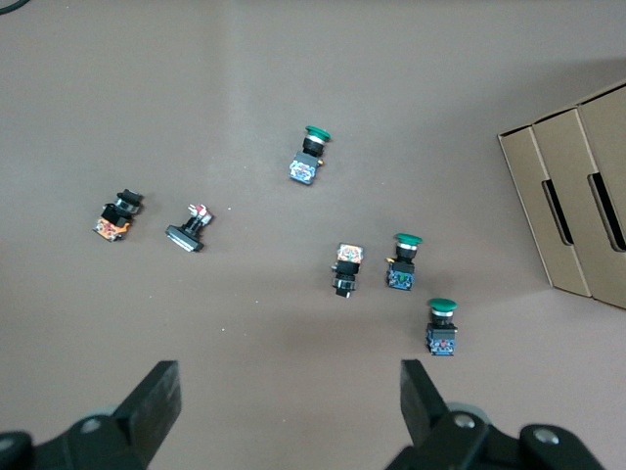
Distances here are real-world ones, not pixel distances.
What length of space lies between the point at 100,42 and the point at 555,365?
828mm

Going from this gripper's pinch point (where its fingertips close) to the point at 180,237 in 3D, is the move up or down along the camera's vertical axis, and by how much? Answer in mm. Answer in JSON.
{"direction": "up", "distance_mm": 58}

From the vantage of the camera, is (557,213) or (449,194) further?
(449,194)

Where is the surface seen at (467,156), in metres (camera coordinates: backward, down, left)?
(-0.546, -0.116, -0.220)

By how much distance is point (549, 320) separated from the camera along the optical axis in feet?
1.833

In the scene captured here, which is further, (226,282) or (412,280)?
(226,282)

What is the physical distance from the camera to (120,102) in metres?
0.554

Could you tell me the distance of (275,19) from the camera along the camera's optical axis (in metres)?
0.541

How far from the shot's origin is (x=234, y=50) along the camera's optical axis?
21.46 inches

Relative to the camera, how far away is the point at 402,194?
1.812 feet

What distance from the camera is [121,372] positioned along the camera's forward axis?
58.3 cm

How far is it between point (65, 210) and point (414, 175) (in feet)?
1.722

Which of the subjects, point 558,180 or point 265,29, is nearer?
point 558,180

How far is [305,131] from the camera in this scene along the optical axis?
1.805 feet

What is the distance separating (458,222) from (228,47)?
0.420 metres

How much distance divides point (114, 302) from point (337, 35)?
517mm

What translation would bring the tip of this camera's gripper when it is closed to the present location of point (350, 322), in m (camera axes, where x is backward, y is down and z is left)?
(-0.404, 0.069, -0.064)

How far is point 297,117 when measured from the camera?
549 millimetres

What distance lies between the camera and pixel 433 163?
54.8 cm

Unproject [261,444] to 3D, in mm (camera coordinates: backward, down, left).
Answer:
(-586, 323, 84)

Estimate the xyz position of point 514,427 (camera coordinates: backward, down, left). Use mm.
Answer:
(-572, 291, -303)

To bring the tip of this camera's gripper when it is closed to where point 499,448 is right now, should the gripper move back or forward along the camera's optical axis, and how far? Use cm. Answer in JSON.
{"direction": "back", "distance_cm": 6.4}

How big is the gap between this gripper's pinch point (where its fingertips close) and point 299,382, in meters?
0.444

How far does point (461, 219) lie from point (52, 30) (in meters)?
0.660

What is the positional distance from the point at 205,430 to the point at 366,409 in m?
0.252
